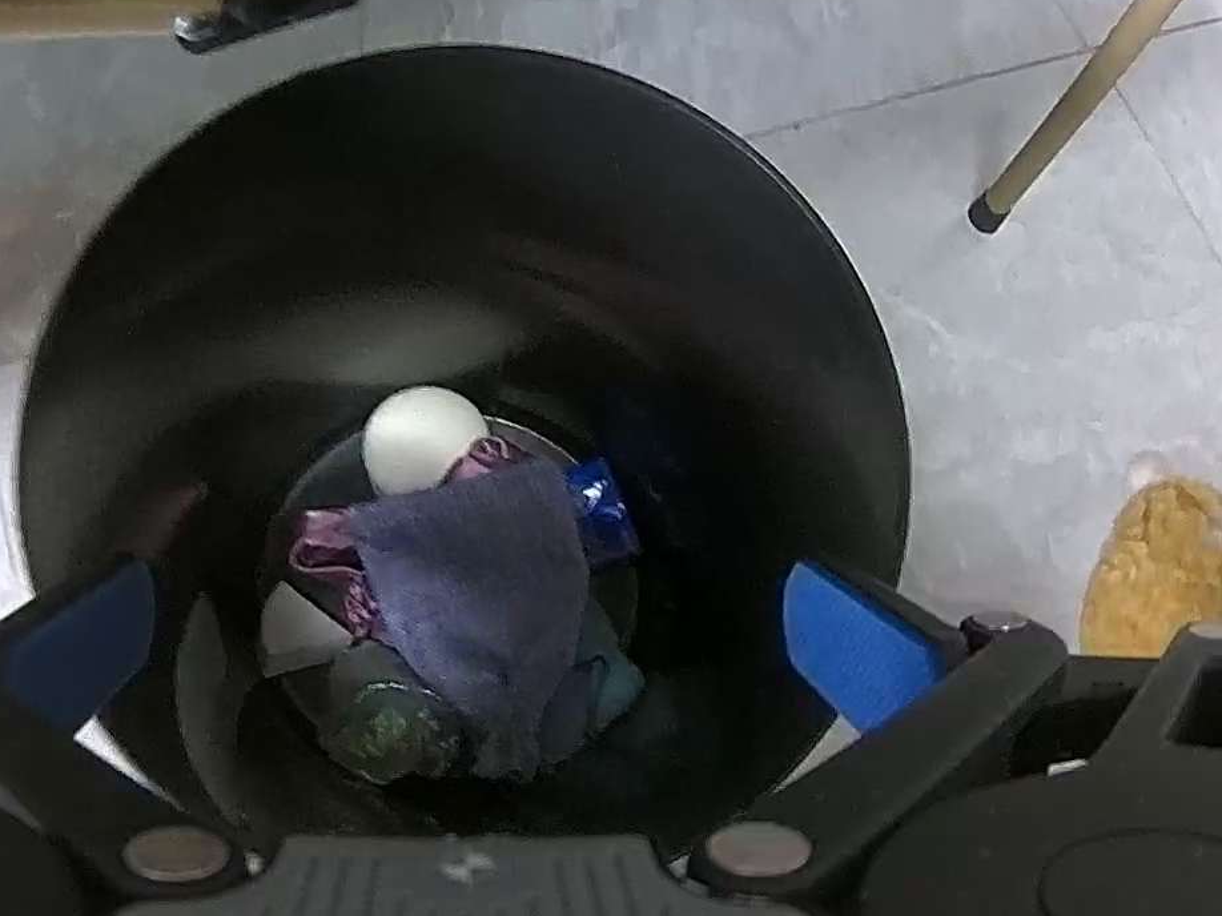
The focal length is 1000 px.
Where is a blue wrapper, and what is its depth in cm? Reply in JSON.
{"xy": [603, 501], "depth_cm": 46.5}
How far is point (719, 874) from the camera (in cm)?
5.8
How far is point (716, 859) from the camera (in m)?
0.059
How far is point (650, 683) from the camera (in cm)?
40.3
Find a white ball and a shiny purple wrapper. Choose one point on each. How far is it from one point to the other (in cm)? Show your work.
White ball: at (423, 440), depth ≈ 46.3 cm
Shiny purple wrapper: at (333, 541), depth ≈ 44.2 cm
Gap across the image ≈ 6.0 cm
Depth gap = 46.3 - 44.2 = 2.1 cm
Distance = √(gap across the image² + depth gap²) = √(6.0² + 2.1²) = 6.4 cm
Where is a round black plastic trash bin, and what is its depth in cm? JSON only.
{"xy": [759, 281], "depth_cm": 28.4}
